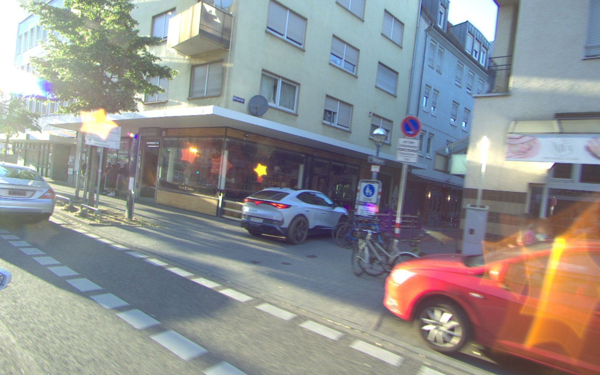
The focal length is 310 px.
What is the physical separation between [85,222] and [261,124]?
6.41m

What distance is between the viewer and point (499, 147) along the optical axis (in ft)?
24.0

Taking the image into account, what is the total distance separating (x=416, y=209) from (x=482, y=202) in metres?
16.9

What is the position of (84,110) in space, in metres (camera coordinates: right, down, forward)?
(-6.43, -2.44, 9.16)

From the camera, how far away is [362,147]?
60.0 feet

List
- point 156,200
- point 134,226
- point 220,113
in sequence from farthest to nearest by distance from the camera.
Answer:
point 156,200
point 220,113
point 134,226

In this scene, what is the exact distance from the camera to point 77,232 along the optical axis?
25.1ft

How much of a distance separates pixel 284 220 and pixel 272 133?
17.9 feet

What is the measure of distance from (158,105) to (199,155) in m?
3.58

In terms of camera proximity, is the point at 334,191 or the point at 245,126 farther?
the point at 334,191

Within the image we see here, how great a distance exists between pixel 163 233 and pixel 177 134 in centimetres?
724

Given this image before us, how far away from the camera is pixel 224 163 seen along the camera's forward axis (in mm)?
12938

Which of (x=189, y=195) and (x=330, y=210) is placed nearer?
(x=330, y=210)

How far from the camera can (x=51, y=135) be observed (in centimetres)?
2011

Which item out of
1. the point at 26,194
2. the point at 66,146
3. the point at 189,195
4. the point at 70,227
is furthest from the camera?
the point at 66,146

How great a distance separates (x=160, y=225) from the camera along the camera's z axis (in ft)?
33.0

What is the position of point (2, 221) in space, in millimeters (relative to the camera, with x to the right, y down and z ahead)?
(-7432, 608, 7677)

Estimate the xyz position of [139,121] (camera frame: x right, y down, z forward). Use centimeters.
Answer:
(-731, -324, 1390)

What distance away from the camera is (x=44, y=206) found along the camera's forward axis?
7.26 metres

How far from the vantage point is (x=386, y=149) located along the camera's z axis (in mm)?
19638

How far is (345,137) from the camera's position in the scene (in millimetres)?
17358

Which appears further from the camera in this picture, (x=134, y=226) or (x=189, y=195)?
(x=189, y=195)

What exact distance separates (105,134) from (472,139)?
11027mm
